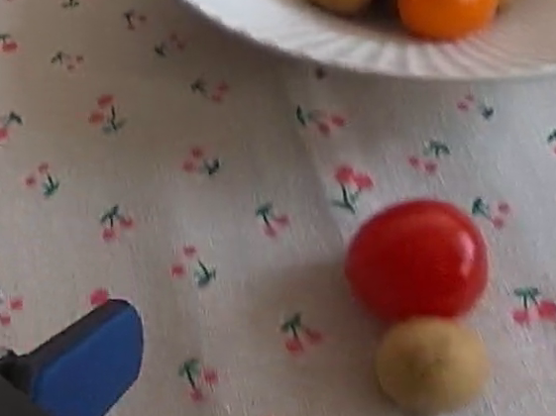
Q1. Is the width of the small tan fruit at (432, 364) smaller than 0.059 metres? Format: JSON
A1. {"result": true}

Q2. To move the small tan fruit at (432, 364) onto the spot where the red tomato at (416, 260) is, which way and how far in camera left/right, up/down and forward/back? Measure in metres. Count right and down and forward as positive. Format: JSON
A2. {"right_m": -0.003, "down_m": -0.023, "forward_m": 0.016}

